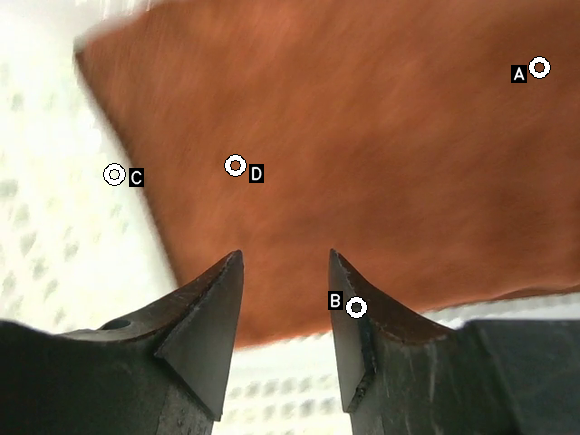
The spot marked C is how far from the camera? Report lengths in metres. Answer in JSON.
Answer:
{"result_m": 0.189}
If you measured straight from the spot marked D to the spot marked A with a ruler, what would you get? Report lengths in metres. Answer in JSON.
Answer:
{"result_m": 0.147}
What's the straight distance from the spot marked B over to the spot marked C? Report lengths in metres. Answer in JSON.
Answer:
{"result_m": 0.157}
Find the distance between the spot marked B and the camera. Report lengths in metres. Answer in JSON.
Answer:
{"result_m": 0.088}
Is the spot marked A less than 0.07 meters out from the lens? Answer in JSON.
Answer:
{"result": false}
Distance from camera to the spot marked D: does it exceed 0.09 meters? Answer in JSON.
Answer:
{"result": true}
